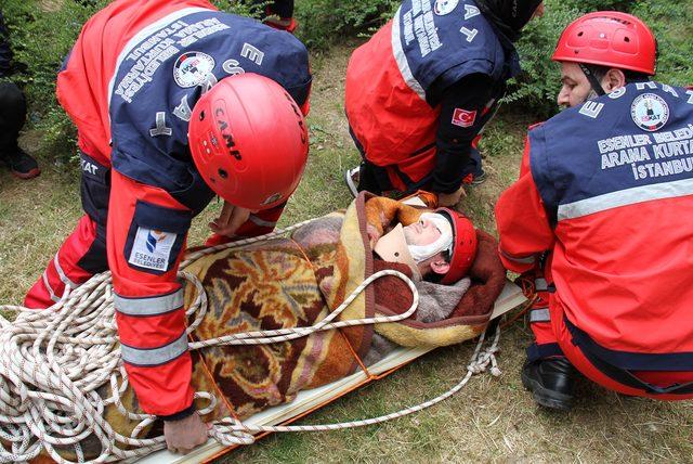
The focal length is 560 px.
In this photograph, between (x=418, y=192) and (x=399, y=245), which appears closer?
(x=399, y=245)

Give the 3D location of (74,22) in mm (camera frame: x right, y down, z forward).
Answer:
(-2108, -1622, 4352)

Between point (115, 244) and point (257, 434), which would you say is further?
point (257, 434)

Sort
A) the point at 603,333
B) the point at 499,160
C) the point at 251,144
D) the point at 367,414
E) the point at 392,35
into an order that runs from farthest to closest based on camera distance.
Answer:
the point at 499,160
the point at 392,35
the point at 367,414
the point at 603,333
the point at 251,144

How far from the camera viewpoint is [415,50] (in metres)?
3.35

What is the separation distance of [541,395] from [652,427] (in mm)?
609

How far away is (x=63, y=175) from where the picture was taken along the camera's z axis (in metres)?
4.29

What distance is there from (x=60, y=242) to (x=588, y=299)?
3.32 metres

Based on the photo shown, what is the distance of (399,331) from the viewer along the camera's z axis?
9.61 feet

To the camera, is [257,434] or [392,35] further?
[392,35]

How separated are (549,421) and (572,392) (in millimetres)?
201

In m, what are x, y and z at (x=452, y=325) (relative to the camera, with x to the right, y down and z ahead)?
(0.56, 0.50, 2.97)

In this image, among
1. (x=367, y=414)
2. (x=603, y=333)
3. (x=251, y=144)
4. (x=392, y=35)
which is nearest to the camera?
(x=251, y=144)

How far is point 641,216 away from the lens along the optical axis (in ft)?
7.72

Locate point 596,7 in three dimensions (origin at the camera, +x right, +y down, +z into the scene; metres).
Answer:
(2.54, -2.28, 5.71)

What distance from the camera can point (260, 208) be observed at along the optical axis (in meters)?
2.17

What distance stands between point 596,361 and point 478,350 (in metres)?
0.72

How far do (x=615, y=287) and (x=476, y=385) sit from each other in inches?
40.7

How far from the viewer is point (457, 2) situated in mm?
3314

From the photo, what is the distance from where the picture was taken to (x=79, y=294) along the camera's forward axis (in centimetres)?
276

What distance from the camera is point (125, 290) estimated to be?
2176 mm

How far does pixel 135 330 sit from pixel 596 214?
1976 millimetres

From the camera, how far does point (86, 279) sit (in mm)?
2963
